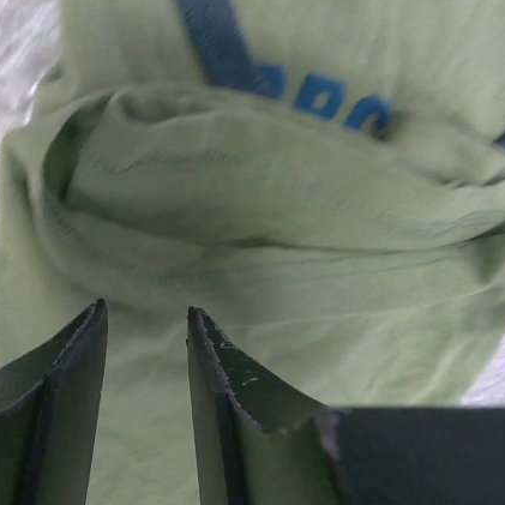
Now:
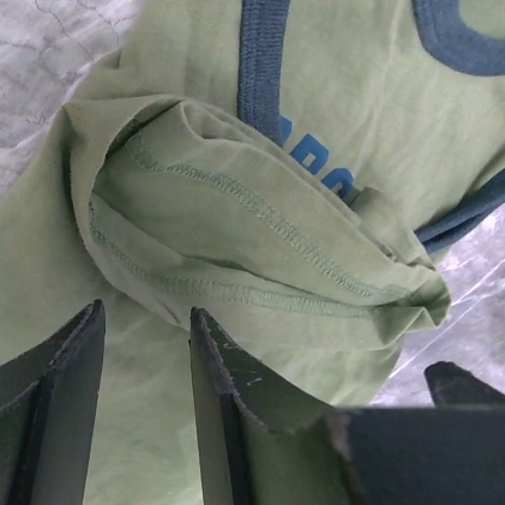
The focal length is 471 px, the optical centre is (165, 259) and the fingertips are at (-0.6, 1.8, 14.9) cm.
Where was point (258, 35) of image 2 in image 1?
out of view
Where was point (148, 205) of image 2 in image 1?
[141, 206]
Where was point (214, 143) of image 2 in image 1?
[167, 125]
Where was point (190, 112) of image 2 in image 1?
[130, 101]
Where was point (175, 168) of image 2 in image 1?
[145, 162]
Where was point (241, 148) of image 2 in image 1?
[210, 118]
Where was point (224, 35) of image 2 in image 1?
[154, 2]
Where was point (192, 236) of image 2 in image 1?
[206, 223]
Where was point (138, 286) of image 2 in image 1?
[147, 294]
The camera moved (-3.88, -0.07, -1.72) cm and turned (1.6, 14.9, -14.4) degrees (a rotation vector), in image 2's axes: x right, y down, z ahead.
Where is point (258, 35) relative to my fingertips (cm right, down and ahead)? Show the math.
In image 1: out of view, so can't triangulate
Estimated depth ~ 15.3 cm
Right of the camera = (x - centre x) * depth / focal length = (258 - 165) * 15.3 / 471 = 3.0 cm
Down from the camera = (y - centre y) * depth / focal length = (35 - 259) * 15.3 / 471 = -7.3 cm
From the fingertips = (right, down, depth) - fingertips = (3.0, -7.3, 15.3) - (-0.6, 1.8, 14.9) = (3.6, -9.1, 0.4) cm
Between the fingers? no
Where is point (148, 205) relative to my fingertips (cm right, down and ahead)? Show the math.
In image 1: (141, 206)
Lens distortion: small
Corrected for the turn = (141, 206) rotated by (-1.6, -14.9, 14.4) degrees = (28, 197)
Parallax in x = 28 - 148 = -120 px
Pixels from centre = 28 - 165 = -137 px
Depth = (focal length * move right - pixels from centre * move ahead) / parallax = (471 * (-3.88) - (-137) * (-1.72)) / (-120) = (-1827.48 - 235.64) / (-120) = -2063.12 / (-120) = 17.2 cm
Right of the camera = (x - centre x) * depth / focal length = (148 - 165) * 17.2 / 471 = -0.6 cm
Down from the camera = (y - centre y) * depth / focal length = (205 - 259) * 17.2 / 471 = -2.0 cm
From the fingertips = (right, down, depth) - fingertips = (-0.6, -2.0, 17.2) - (-0.6, 1.8, 14.9) = (0.0, -3.8, 2.3) cm
Between the fingers? no
